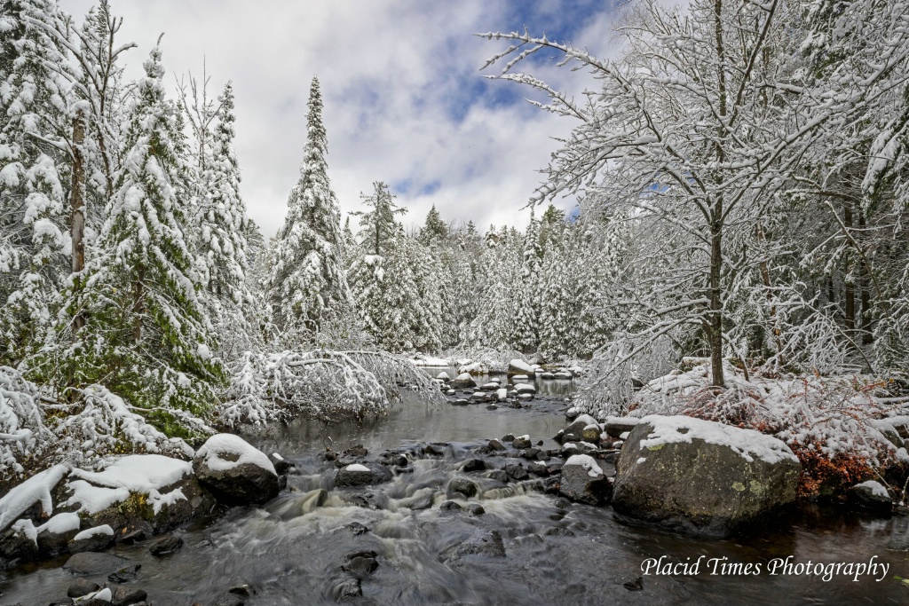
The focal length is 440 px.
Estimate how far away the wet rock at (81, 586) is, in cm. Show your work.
Edges: (66, 594), (98, 584)
Physical size ≈ 35.2 cm
Size in the image = √((98 - 66)² + (594 - 584)²) = 34 px
Distance = focal length · physical size / size in the image = 440 · 35.2 / 34 = 455.5 cm
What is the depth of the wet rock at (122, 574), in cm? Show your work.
Edges: (107, 578), (141, 567)
Physical size ≈ 41.3 cm
Size in the image = √((141 - 107)² + (578 - 567)²) = 36 px
Distance = focal length · physical size / size in the image = 440 · 41.3 / 36 = 504.8 cm
